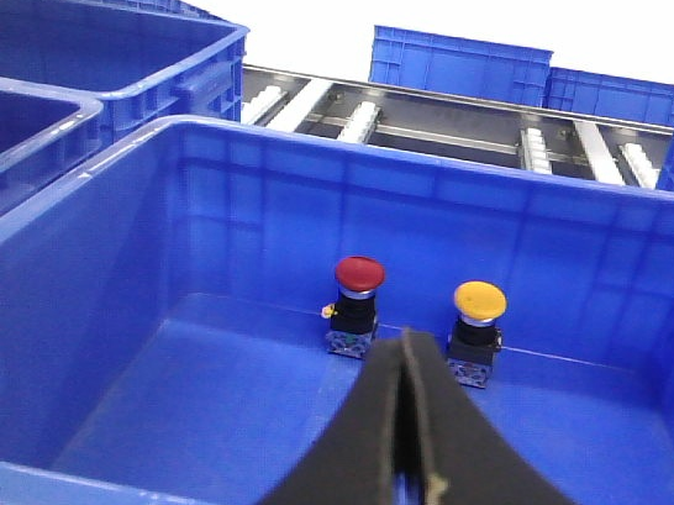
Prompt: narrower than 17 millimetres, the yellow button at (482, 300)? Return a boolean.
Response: False

